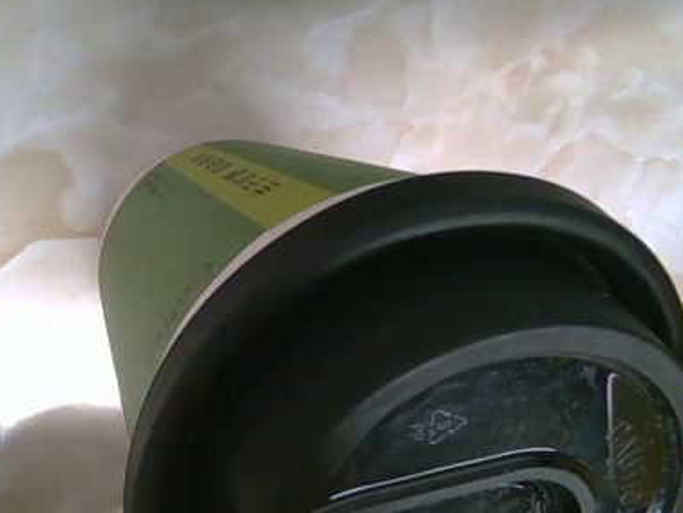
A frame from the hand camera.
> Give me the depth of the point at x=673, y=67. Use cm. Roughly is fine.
25cm
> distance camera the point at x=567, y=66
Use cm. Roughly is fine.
23cm
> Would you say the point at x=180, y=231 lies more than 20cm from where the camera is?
no
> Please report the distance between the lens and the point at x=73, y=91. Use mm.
168mm
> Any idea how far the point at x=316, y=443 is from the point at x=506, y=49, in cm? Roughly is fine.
17cm
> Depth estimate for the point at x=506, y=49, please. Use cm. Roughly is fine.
22cm
